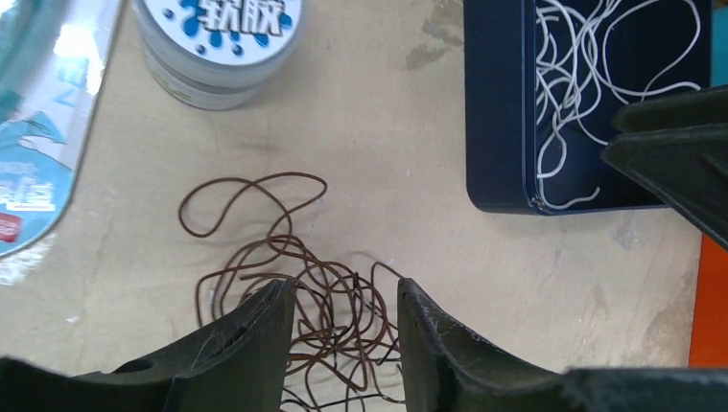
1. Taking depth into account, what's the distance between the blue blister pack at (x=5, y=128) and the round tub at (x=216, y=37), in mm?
~111 mm.
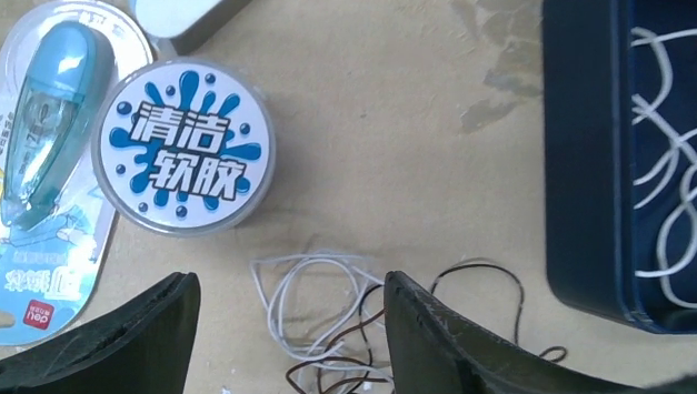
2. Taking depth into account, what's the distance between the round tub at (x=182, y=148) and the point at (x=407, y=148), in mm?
~124 mm.
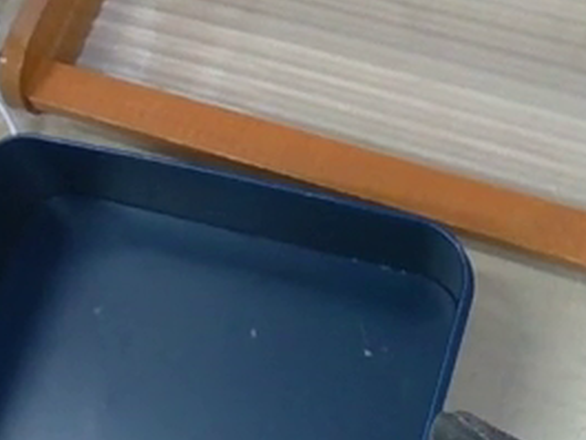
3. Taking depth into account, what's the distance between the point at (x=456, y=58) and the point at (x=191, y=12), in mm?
~115 mm.
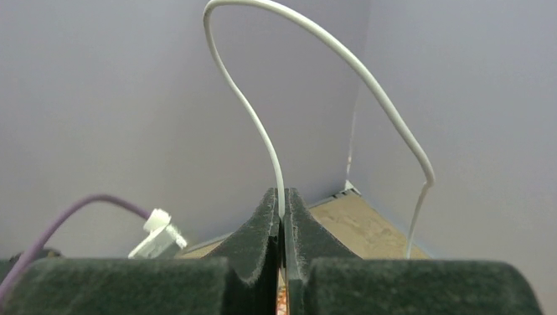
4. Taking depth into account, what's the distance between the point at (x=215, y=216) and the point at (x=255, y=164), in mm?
~150 mm.
